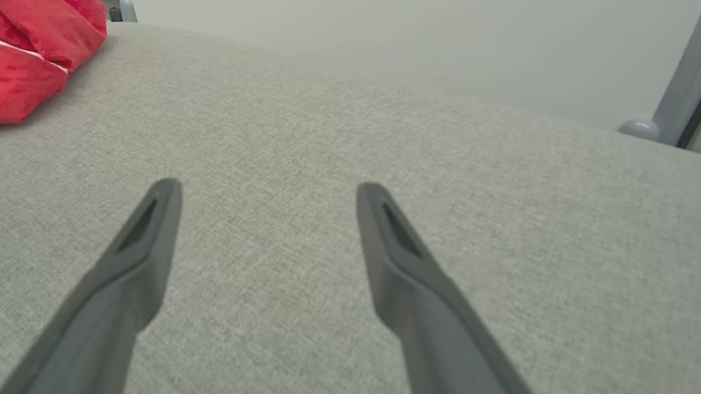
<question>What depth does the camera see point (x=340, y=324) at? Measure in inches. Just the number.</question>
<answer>6.5</answer>
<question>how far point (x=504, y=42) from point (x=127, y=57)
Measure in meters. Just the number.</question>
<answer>0.448</answer>
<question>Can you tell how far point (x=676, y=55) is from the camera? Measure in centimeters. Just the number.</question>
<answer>50.6</answer>
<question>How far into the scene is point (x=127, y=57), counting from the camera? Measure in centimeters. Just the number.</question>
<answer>36.8</answer>
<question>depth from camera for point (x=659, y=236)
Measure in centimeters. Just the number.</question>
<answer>21.9</answer>
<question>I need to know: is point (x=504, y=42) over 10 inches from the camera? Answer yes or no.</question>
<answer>yes</answer>
